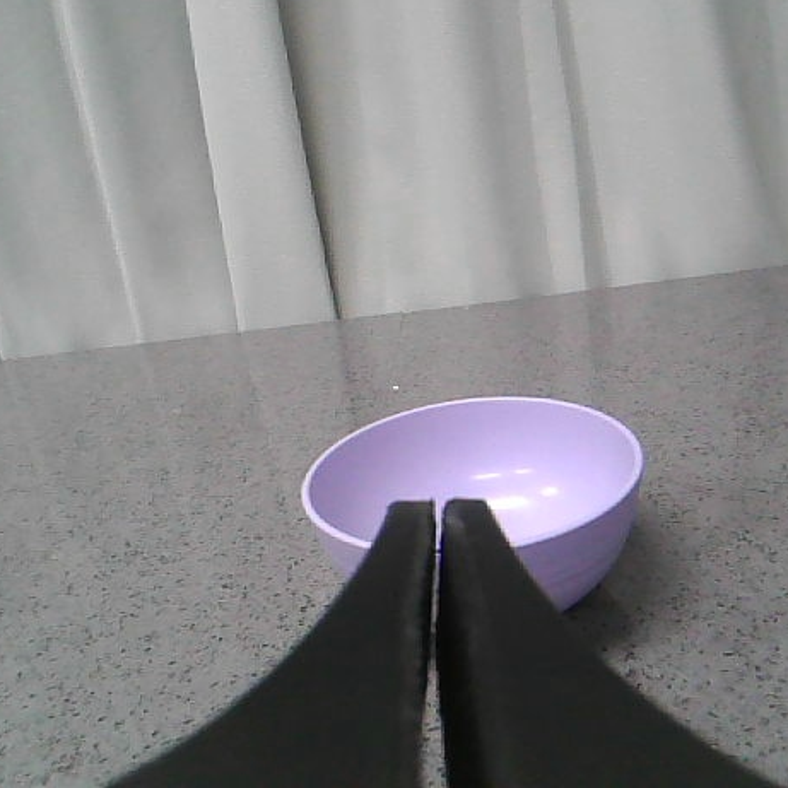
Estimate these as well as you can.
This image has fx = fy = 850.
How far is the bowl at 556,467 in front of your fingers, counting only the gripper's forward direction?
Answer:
about 23.0 cm
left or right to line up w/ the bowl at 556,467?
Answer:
right
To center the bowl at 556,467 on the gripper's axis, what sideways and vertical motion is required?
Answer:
right: 5.3 cm and down: 11.2 cm
